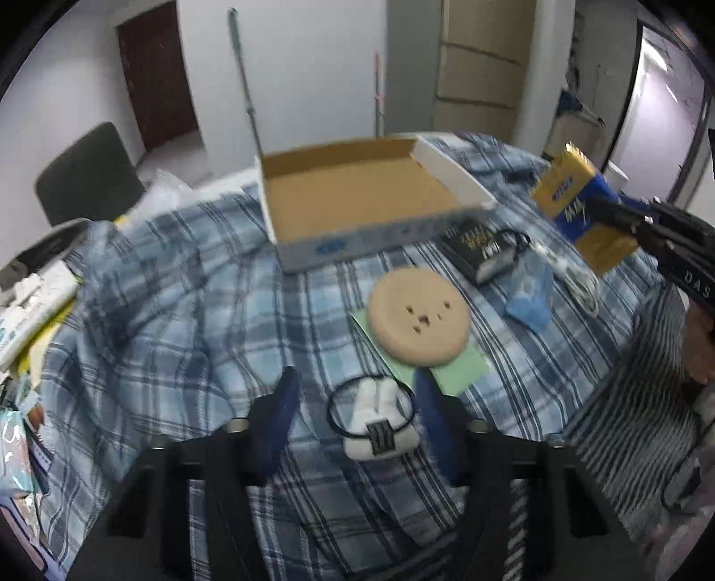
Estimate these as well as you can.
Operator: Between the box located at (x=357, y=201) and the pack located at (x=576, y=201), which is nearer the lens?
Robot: pack
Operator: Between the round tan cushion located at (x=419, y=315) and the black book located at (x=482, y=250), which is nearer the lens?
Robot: round tan cushion
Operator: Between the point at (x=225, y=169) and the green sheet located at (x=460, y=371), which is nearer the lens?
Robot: green sheet located at (x=460, y=371)
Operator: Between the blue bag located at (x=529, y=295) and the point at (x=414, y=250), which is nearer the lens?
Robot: blue bag located at (x=529, y=295)
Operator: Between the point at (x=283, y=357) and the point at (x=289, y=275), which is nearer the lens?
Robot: point at (x=283, y=357)
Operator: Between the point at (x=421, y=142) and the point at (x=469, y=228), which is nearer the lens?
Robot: point at (x=469, y=228)
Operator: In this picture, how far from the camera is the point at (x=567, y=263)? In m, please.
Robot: 0.237
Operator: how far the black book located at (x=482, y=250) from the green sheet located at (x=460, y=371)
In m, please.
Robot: 0.109
